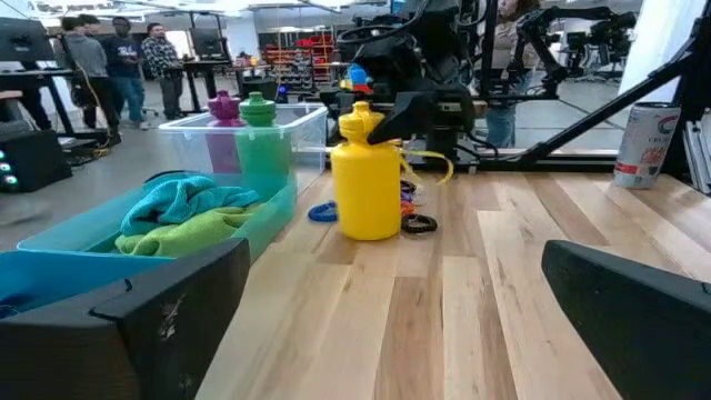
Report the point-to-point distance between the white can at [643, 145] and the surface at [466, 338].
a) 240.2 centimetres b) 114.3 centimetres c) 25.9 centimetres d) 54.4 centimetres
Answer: d
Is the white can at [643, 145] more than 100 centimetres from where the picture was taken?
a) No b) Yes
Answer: a
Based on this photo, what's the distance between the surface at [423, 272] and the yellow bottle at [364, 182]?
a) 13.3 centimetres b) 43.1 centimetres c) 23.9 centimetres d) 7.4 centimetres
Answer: a
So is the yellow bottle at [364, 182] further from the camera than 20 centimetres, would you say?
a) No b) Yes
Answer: b
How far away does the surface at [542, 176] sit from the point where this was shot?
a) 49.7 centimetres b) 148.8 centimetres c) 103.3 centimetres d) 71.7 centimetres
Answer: d
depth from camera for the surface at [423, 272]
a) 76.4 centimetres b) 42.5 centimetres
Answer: b
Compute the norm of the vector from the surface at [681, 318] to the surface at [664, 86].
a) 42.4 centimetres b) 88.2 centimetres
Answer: b
